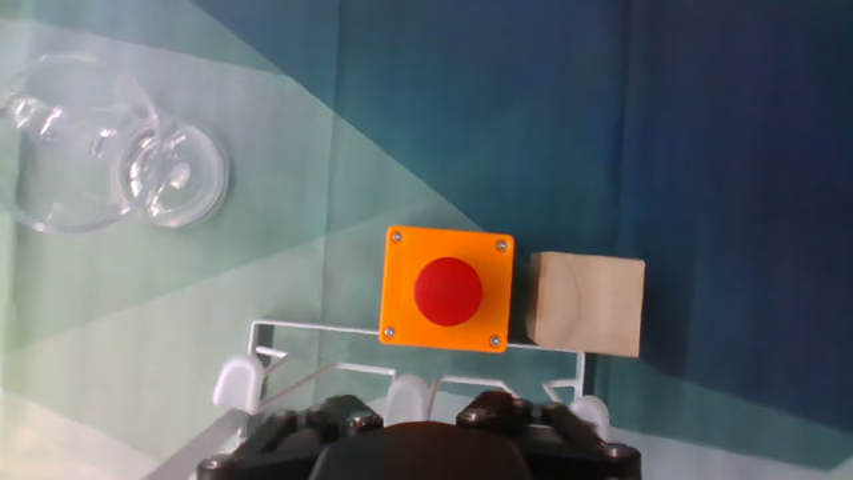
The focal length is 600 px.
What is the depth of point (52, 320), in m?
0.425
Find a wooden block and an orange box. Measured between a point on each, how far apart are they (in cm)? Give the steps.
Wooden block: pixel (584, 312), depth ≈ 37.4 cm
Orange box: pixel (419, 247), depth ≈ 36.4 cm
Gap across the image ≈ 11.0 cm
Depth gap = 37.4 - 36.4 = 1.0 cm
Straight-line distance = √(gap across the image² + depth gap²) = √(11.0² + 1.0²) = 11.0 cm
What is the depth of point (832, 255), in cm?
43.9
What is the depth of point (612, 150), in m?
0.437
